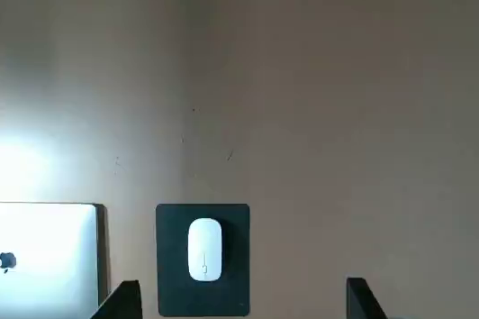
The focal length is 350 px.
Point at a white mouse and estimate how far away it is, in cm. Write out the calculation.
Position in the image: (205, 232)
Edge pixels: (205, 218), (205, 280)
Size in the image = 280 - 218 = 62 px
True size ≈ 10.7 cm
Distance = focal length · true size / size in the image = 350 · 10.7 / 62 = 60.4 cm
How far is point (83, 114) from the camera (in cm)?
58.8
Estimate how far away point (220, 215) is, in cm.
60.6
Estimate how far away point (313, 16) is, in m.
0.580
